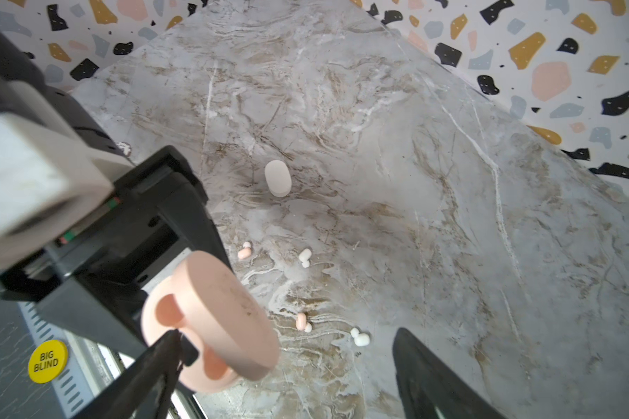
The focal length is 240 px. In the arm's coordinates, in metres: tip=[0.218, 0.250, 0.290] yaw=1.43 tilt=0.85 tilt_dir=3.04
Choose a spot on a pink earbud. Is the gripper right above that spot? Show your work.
Pink earbud: at (300, 322)
Going straight down, the gripper lands at: (292, 317)
Error right in the image ≈ 0.012 m
Error up in the image ≈ -0.004 m
Image right, in the arm's axes = (cos(yaw), sin(yaw)) = (cos(1.43), sin(1.43)) = (0.140, 0.990)
Image up, in the arm's axes = (-sin(yaw), cos(yaw)) = (-0.990, 0.140)
Move = error right × image right + error up × image up = 0.012 × (0.140, 0.990) + (-0.004) × (-0.990, 0.140) = (0.006, 0.011) m
Target = tip + move = (0.218, 0.250) + (0.006, 0.011) = (0.224, 0.261) m
Distance to move = √(0.006² + 0.011²) = 0.013 m
Lined up (within 0.02 m)? 0.013 < 0.02, so yes
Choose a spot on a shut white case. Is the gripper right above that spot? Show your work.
Shut white case: at (277, 177)
Going straight down, the gripper lands at: (292, 317)
Error right in the image ≈ -0.023 m
Error up in the image ≈ 0.203 m
Image right, in the arm's axes = (cos(yaw), sin(yaw)) = (cos(1.43), sin(1.43)) = (0.140, 0.990)
Image up, in the arm's axes = (-sin(yaw), cos(yaw)) = (-0.990, 0.140)
Move = error right × image right + error up × image up = -0.023 × (0.140, 0.990) + 0.203 × (-0.990, 0.140) = (-0.204, 0.006) m
Target = tip + move = (0.218, 0.250) + (-0.204, 0.006) = (0.014, 0.256) m
Distance to move = √((-0.204)² + 0.006²) = 0.204 m
Lined up (within 0.02 m)? 0.204 ≥ 0.02, so no
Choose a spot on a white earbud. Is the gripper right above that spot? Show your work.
White earbud: at (359, 337)
Going straight down, the gripper lands at: (292, 317)
Error right in the image ≈ 0.094 m
Error up in the image ≈ -0.023 m
Image right, in the arm's axes = (cos(yaw), sin(yaw)) = (cos(1.43), sin(1.43)) = (0.140, 0.990)
Image up, in the arm's axes = (-sin(yaw), cos(yaw)) = (-0.990, 0.140)
Move = error right × image right + error up × image up = 0.094 × (0.140, 0.990) + (-0.023) × (-0.990, 0.140) = (0.036, 0.090) m
Target = tip + move = (0.218, 0.250) + (0.036, 0.090) = (0.254, 0.340) m
Distance to move = √(0.036² + 0.090²) = 0.097 m
Lined up (within 0.02 m)? 0.097 ≥ 0.02, so no
